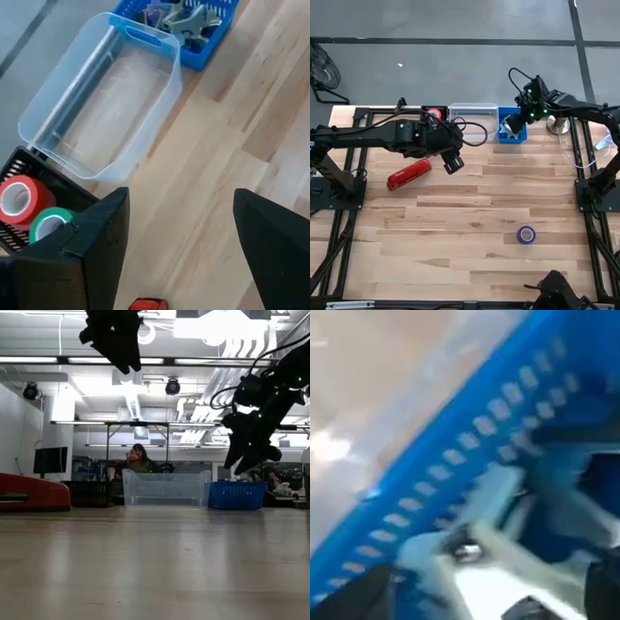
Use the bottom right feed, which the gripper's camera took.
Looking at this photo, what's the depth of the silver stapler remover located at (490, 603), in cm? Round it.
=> Maybe 15 centimetres.
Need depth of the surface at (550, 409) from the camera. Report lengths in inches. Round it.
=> Estimated at 7 inches.
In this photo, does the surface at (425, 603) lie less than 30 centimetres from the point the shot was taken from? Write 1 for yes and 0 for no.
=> 1
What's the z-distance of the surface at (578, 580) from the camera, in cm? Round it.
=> Estimated at 16 centimetres.
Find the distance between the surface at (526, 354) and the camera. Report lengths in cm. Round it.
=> Close to 16 centimetres.
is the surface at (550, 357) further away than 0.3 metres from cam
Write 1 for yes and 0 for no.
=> 0
